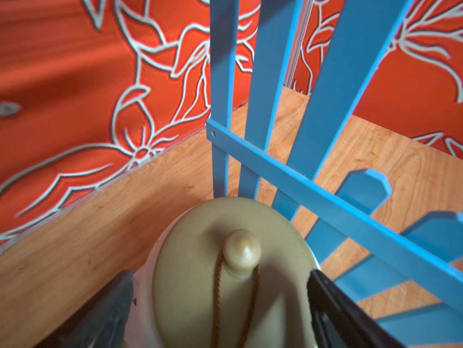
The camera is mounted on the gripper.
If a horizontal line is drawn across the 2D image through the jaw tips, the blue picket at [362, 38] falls above it.
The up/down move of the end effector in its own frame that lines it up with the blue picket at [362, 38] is 0.097 m up.
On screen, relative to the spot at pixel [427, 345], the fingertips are higher.
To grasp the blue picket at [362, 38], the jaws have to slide right.
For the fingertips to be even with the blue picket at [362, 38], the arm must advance 0.032 m.
